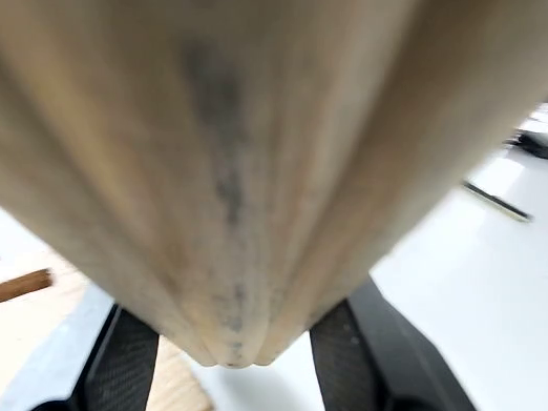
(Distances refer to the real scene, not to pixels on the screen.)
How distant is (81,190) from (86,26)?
21 millimetres

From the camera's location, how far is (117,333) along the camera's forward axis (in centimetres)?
6.1

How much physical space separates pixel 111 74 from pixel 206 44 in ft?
0.035

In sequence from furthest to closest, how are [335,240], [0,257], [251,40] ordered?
[0,257] → [335,240] → [251,40]

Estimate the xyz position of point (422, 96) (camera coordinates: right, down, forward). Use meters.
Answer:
(0.017, -0.012, 0.040)

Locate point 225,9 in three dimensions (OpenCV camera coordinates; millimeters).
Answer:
(-5, -18, 32)

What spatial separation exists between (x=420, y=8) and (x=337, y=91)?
0.011 meters

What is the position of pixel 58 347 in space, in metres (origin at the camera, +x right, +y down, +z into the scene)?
(-0.041, 0.027, 0.055)

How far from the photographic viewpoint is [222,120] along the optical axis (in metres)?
0.038

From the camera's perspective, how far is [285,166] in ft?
0.141

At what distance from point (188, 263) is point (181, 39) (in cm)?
3.5

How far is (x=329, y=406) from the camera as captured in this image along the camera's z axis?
0.237 ft

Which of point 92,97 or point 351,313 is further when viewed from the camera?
point 351,313

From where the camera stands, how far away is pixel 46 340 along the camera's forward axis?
0.056 m

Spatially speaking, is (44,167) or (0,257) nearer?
(44,167)

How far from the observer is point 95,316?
6.1 cm

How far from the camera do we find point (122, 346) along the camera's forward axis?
0.205ft

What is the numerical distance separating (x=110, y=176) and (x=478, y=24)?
45mm

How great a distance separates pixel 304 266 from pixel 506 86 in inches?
1.47

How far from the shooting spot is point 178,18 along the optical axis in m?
0.032

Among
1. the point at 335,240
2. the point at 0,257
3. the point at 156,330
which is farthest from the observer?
the point at 0,257

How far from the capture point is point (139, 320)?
0.071m

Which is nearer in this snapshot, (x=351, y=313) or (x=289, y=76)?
(x=289, y=76)
